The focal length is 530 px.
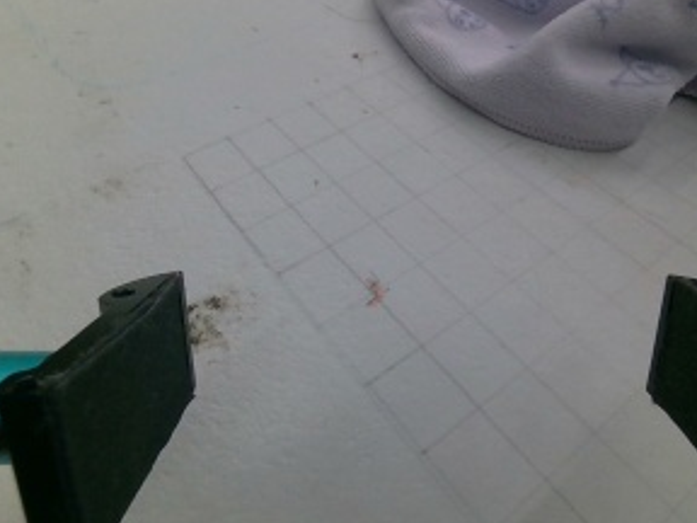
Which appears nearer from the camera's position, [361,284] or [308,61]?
[361,284]

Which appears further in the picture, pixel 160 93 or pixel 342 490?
pixel 160 93

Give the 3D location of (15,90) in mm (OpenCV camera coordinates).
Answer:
(-145, -74, 234)

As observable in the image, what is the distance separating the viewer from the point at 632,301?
0.526 feet

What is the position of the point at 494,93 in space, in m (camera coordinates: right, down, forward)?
(0.060, -0.068, 0.212)

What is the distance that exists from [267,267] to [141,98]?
0.369 feet

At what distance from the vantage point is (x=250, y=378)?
146 millimetres

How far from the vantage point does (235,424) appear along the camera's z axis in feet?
0.452

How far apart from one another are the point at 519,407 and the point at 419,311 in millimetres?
40

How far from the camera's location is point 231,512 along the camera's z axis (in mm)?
124

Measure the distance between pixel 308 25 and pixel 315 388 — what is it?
0.200 metres

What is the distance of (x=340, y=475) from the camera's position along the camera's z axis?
129 millimetres

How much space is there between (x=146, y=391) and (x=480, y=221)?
5.18 inches

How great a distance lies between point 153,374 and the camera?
0.276ft

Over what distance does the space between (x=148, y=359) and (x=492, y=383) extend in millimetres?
96

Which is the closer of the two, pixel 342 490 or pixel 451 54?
pixel 342 490

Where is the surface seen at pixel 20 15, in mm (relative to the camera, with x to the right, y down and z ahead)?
(-169, -126, 277)

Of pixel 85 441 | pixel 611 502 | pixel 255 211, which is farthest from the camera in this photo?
pixel 255 211

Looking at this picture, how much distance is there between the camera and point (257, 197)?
19.1 cm

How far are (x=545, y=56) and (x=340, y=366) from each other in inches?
5.61

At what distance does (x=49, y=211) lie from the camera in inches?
7.39

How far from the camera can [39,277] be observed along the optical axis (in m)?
0.169

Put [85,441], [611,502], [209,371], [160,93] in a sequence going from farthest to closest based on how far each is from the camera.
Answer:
1. [160,93]
2. [209,371]
3. [611,502]
4. [85,441]
